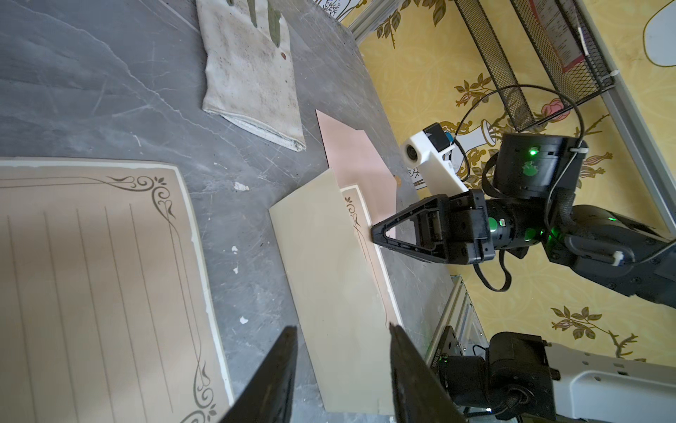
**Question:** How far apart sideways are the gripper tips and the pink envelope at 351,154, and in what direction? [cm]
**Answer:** Close to 2.0 cm right.

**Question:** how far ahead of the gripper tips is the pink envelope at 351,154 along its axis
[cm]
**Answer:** Roughly 35.2 cm.

